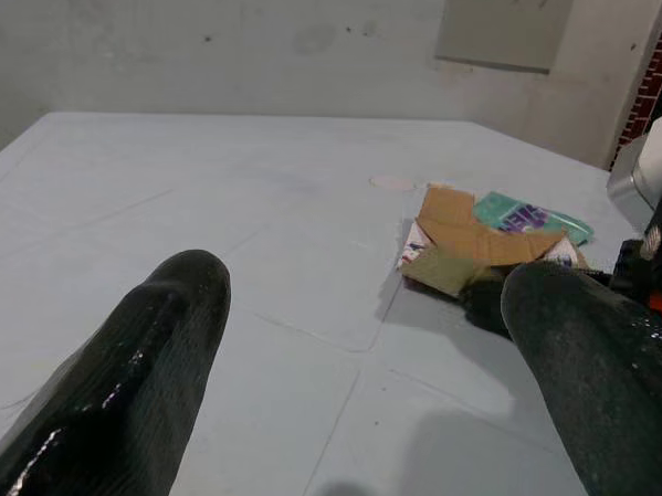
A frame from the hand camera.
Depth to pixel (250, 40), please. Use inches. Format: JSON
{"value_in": 32.3}
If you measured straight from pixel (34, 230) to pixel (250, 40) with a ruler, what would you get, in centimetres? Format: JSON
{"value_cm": 62.5}
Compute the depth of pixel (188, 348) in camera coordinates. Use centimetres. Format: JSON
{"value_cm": 7.5}
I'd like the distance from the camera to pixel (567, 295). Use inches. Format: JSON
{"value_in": 3.2}
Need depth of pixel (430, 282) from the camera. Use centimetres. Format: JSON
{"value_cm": 28.0}
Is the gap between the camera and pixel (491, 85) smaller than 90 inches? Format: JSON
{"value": true}
